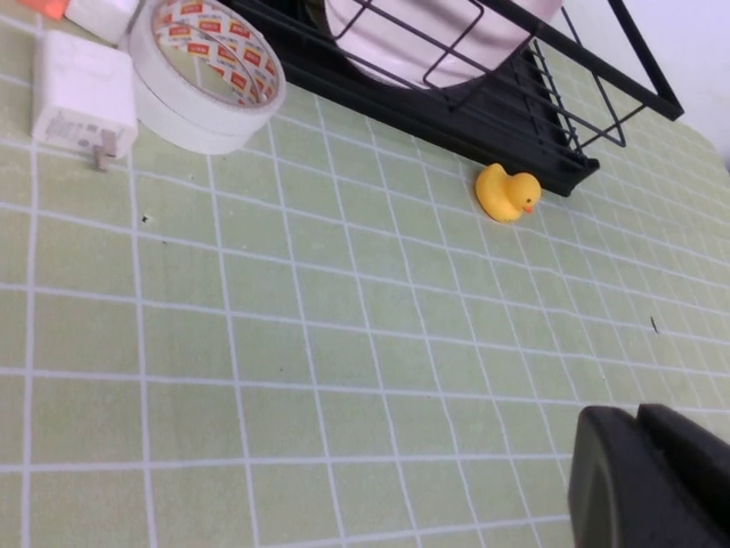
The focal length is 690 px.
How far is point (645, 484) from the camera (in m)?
0.085
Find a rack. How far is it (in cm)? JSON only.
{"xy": [508, 117], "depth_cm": 64.3}
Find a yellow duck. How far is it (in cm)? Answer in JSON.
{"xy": [508, 196], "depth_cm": 56.6}
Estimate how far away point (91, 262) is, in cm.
32.6
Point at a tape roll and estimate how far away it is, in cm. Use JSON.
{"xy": [201, 120], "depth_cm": 38.7}
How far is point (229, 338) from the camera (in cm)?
35.2
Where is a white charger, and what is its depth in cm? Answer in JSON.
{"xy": [84, 113], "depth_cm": 33.5}
